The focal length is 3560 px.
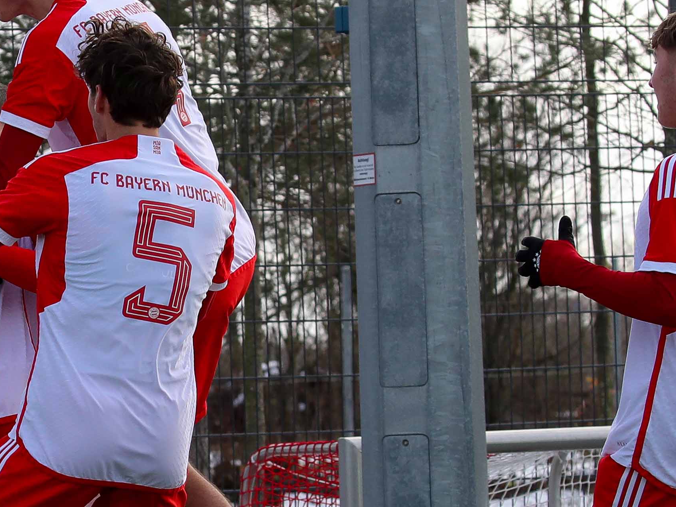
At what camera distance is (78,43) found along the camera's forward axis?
8.41 metres

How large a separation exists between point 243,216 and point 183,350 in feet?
2.71

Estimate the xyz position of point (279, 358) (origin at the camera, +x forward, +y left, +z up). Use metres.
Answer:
(17.74, 0.29, -0.52)

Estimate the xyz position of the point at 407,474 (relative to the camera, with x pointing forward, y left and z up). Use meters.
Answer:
(13.80, -0.27, -0.85)

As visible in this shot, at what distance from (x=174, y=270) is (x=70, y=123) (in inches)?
34.0

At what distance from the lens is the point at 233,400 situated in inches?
695

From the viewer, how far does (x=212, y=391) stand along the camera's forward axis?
1755cm

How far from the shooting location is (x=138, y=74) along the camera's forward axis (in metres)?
7.91

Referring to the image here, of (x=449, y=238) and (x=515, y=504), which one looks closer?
(x=449, y=238)

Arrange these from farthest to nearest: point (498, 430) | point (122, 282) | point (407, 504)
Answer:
point (498, 430), point (407, 504), point (122, 282)

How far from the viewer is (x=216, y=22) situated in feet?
60.1

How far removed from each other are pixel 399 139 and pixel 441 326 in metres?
0.75

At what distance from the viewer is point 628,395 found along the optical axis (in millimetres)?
8176

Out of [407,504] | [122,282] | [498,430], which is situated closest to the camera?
[122,282]

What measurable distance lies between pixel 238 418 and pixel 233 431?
7 cm

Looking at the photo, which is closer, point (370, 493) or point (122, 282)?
point (122, 282)

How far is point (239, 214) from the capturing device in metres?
8.53

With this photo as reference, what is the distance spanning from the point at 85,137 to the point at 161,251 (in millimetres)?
860

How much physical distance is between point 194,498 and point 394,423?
189 inches

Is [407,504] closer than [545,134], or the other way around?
[407,504]

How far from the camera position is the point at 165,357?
25.6 feet

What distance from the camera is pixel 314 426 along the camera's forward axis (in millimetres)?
17933

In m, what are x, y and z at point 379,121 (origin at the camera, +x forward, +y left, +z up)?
(14.01, -0.16, 0.52)
